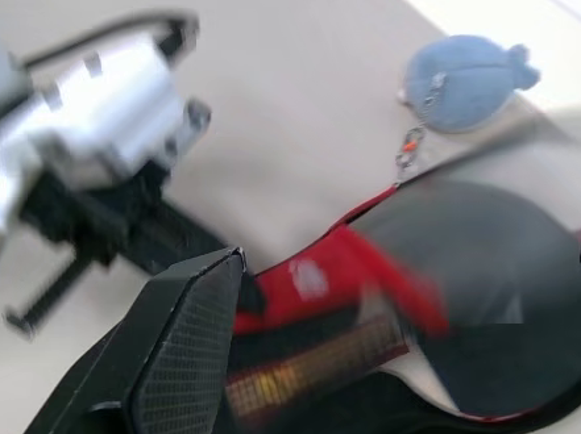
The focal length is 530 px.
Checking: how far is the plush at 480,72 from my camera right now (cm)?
About 40.9cm from the camera.
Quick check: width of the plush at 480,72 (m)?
Something like 0.085m.
